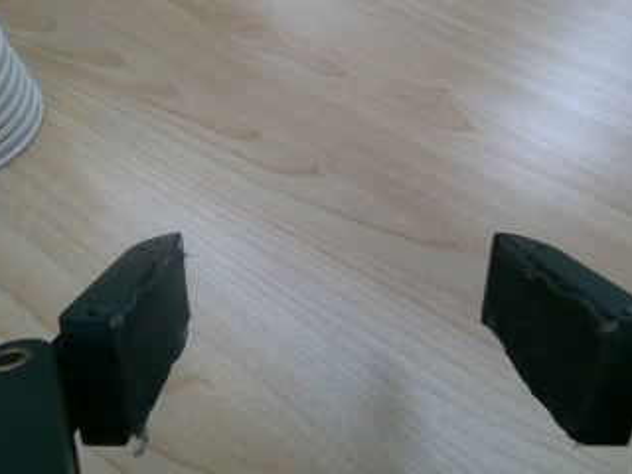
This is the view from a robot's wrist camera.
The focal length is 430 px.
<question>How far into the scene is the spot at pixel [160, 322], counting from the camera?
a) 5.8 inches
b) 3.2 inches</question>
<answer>b</answer>
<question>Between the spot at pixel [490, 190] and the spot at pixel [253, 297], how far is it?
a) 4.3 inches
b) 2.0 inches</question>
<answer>a</answer>
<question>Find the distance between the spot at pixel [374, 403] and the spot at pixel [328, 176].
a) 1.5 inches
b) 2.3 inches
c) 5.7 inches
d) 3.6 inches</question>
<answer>d</answer>
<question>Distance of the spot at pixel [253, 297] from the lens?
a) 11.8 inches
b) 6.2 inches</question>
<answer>b</answer>
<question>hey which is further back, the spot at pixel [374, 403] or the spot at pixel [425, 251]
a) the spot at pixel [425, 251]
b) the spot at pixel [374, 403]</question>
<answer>a</answer>
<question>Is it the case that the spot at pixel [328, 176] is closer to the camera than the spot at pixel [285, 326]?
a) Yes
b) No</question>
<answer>b</answer>
